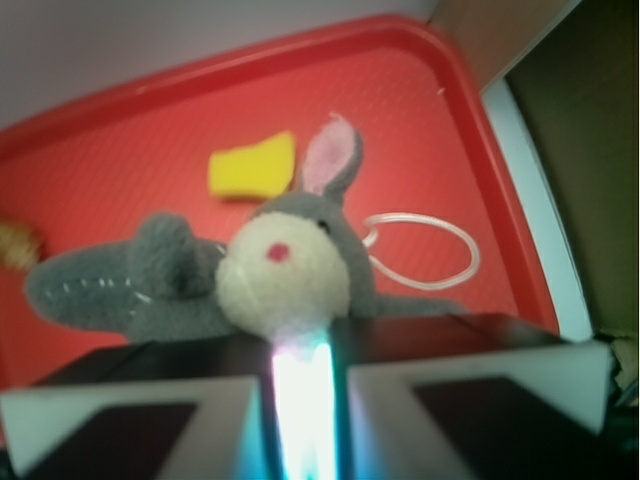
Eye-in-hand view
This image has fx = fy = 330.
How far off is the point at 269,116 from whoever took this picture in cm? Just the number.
24.4

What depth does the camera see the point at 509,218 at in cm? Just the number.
22.8

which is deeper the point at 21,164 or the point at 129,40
point at 21,164

